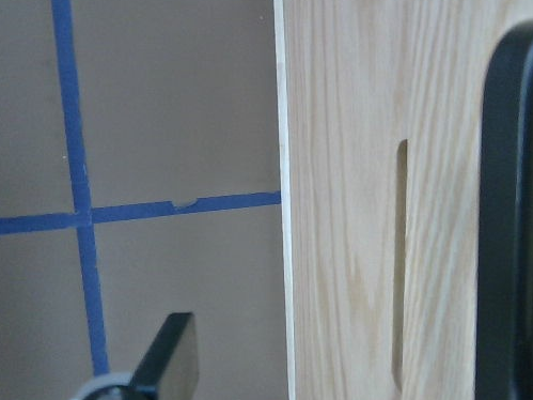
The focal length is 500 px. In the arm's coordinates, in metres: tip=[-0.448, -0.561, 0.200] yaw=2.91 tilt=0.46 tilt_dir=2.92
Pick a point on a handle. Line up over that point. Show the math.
Handle: at (524, 56)
Going straight down, the gripper lands at: (200, 210)
Gap right in the picture ≈ 0.029 m
Gap up in the picture ≈ 0.081 m
Picture right, in the arm's axes = (cos(yaw), sin(yaw)) = (cos(2.91), sin(2.91)) = (-0.973, 0.230)
Picture up, in the arm's axes = (-sin(yaw), cos(yaw)) = (-0.230, -0.973)
Move = gap right × picture right + gap up × picture up = 0.029 × (-0.973, 0.230) + 0.081 × (-0.230, -0.973) = (-0.047, -0.072) m
Target = tip + move = (-0.448, -0.561) + (-0.047, -0.072) = (-0.495, -0.633) m
Length of the move = √((-0.047)² + (-0.072)²) = 0.086 m
Lined up to begin with (within 0.02 m)? 0.086 ≥ 0.02, so no
